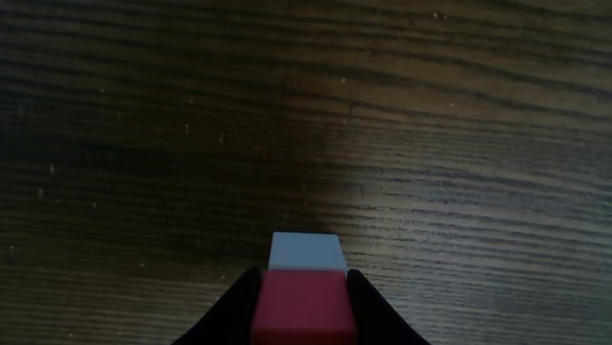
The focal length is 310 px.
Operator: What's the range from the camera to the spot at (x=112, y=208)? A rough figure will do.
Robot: 12 centimeters
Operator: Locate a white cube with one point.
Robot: (x=306, y=251)
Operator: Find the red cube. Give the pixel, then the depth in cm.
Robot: (x=305, y=309), 8 centimeters
